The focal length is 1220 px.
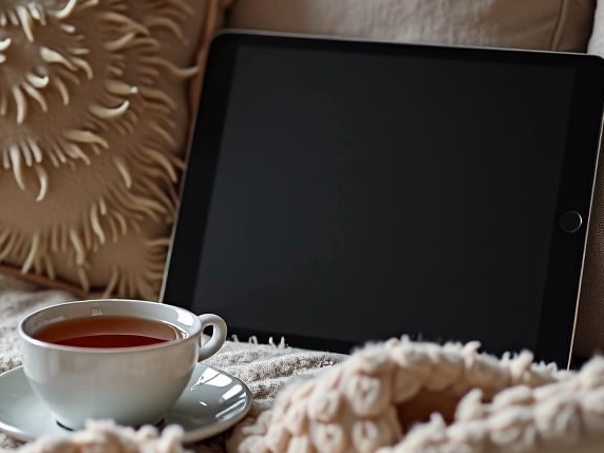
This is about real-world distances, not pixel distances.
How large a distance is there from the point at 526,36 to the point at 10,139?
0.48 meters

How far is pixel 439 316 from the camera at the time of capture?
103 centimetres

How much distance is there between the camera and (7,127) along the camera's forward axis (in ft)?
3.58

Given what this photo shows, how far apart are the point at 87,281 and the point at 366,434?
1.71 feet

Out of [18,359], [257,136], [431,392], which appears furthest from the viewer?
[257,136]

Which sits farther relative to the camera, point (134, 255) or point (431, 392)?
point (134, 255)

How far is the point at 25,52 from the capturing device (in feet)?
3.57

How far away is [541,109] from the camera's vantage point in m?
1.08

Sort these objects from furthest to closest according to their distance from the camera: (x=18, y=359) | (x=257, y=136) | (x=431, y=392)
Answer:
(x=257, y=136), (x=18, y=359), (x=431, y=392)

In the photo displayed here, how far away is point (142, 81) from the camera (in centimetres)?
112

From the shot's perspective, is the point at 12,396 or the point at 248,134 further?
the point at 248,134

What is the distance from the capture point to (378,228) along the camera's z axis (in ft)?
3.51

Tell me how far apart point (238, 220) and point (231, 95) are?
4.9 inches

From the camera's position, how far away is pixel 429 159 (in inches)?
42.5

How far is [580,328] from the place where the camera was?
106 cm

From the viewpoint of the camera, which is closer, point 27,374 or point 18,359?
point 27,374

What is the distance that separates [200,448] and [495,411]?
233 mm

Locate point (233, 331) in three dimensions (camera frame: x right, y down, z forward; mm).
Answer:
(-60, 91, 1065)

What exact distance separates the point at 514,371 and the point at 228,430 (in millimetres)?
214

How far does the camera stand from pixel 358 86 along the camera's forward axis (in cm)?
112

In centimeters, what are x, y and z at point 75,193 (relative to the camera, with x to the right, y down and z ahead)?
(-21, -3, 111)

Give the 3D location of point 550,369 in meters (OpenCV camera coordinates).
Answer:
(0.16, 0.09, 0.79)

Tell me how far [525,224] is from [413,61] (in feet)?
0.60
